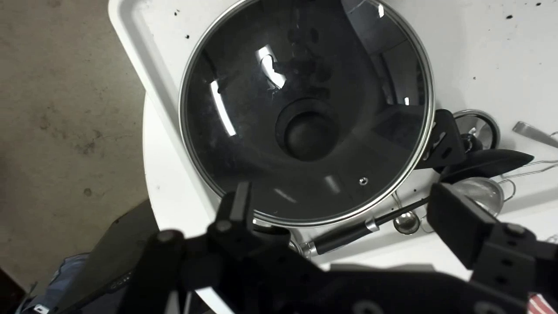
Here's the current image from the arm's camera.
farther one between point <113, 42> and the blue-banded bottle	Not in this picture.
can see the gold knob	No.
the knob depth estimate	26.5 cm.
